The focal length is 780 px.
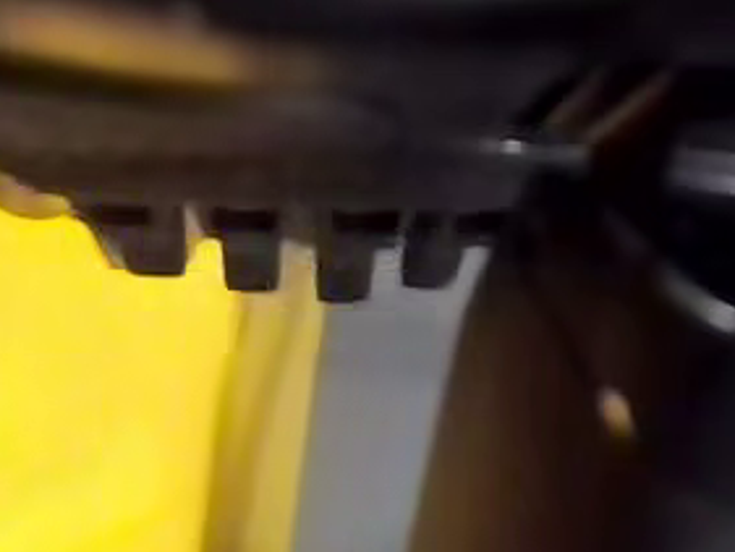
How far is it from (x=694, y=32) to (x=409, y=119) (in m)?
0.018

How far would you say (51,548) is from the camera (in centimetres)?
16.1

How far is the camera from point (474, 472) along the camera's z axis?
0.067 metres

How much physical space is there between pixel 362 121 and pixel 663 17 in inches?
0.79

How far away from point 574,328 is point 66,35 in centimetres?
4.0

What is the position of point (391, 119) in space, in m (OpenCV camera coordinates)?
(0.002, -0.011, 0.058)

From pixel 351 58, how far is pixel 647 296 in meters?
0.024

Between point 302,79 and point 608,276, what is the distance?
0.082 ft

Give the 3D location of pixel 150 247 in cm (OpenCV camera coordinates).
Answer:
(-2.8, -0.3, 10.0)

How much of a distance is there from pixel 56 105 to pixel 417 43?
2.6 centimetres

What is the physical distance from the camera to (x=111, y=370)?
0.608 ft

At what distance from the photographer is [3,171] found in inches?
2.54

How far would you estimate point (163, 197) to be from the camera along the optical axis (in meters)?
0.074

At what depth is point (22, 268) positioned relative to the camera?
0.149 metres

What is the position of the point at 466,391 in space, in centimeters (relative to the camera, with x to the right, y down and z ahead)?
(0.9, 1.1, 7.1)

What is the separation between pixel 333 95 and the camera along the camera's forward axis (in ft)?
0.179

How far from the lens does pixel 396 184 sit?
2.74 inches

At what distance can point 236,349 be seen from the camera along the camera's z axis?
26.7 centimetres
